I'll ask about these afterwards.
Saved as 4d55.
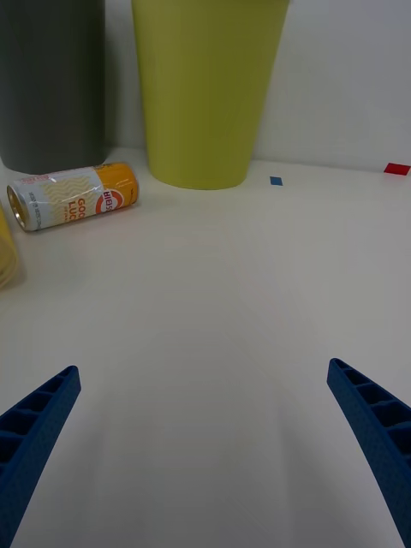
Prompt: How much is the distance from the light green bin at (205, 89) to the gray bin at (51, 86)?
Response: 19.5 centimetres

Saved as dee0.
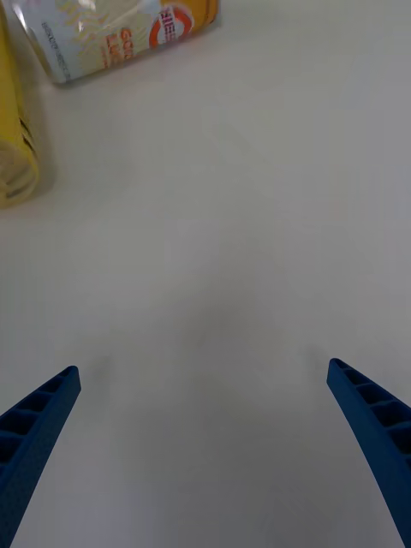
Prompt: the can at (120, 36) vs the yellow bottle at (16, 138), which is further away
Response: the can

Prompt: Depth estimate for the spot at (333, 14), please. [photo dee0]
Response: 26.1 centimetres

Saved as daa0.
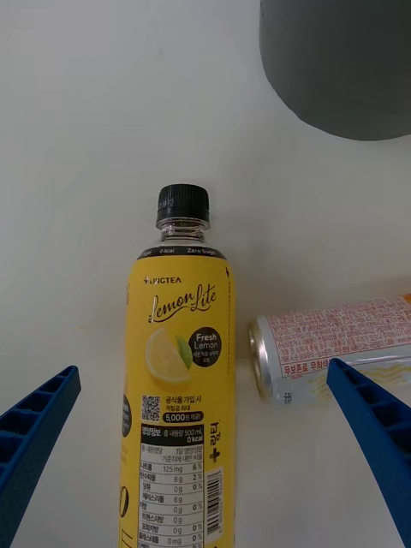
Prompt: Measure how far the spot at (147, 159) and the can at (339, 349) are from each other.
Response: 17.7 centimetres

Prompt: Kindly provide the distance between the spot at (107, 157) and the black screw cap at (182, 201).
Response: 8.9 centimetres

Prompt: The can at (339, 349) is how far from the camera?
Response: 17.3 centimetres

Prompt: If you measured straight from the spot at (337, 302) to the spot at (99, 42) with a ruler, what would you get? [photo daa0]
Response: 25.8 centimetres

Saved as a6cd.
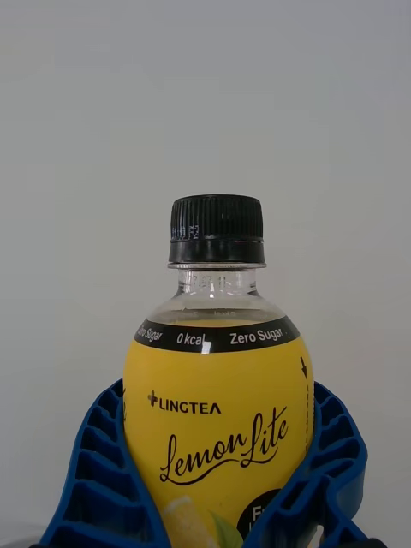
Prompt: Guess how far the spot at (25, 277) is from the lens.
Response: 26.4 centimetres

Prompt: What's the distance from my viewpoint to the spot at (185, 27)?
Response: 24.2 centimetres

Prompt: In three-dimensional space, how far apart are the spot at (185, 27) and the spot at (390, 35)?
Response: 14.3 centimetres

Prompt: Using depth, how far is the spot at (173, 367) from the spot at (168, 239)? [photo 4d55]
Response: 17.2 centimetres

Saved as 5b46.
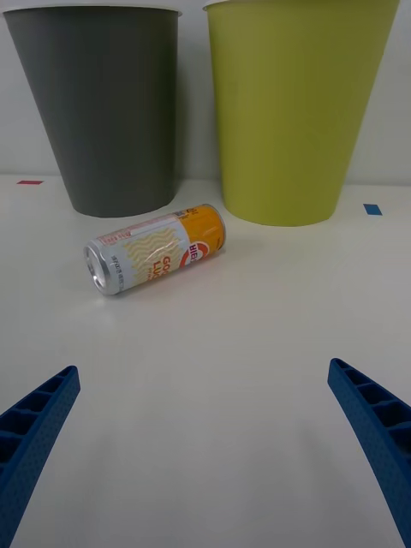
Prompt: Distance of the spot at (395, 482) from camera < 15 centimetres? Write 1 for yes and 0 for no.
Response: 1

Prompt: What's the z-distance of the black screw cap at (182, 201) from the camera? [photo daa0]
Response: 18.9 centimetres

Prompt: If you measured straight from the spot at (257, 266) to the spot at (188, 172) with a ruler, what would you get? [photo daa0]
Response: 8.2 centimetres

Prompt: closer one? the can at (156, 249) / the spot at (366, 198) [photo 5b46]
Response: the can at (156, 249)

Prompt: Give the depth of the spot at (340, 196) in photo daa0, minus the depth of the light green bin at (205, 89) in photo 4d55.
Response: -16.7 centimetres

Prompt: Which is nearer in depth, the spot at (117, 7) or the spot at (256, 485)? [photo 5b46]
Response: the spot at (256, 485)

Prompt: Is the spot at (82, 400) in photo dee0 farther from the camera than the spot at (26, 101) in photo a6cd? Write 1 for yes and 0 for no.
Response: 0

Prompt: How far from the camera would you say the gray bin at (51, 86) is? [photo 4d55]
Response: 41.8 centimetres

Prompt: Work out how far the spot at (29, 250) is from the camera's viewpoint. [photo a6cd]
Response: 25.9 centimetres

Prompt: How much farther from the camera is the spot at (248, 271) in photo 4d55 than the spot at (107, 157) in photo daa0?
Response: 8.6 centimetres

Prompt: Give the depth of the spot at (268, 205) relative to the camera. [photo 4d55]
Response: 46.2 centimetres

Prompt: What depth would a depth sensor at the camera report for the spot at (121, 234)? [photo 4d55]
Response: 36.4 centimetres

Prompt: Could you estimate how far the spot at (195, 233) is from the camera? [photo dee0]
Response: 20.1 centimetres

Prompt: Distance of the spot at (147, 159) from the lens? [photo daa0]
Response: 24.0 centimetres

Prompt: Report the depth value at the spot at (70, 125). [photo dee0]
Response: 22.9 centimetres

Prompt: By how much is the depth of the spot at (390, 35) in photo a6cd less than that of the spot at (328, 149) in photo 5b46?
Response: 13.7 centimetres

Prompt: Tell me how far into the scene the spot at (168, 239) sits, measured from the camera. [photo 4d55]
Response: 36.4 centimetres

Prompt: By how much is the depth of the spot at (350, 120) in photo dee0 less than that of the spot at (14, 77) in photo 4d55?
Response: 17.3 centimetres

